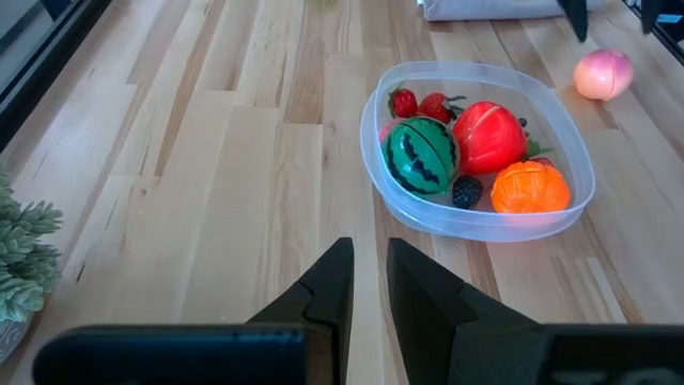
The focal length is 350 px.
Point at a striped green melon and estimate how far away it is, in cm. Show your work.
Position in the image: (421, 157)
Edge pixels: (411, 118), (429, 197)
Span in pixels = √((429 − 411)² + (197 − 118)²) = 81 px
Actual span ≈ 5.8 cm
Depth = focal length × actual span ÷ span in pixels = 350 × 5.8 ÷ 81 = 25.1 cm
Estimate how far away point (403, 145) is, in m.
0.236
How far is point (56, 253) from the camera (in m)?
0.200
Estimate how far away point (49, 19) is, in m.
0.380
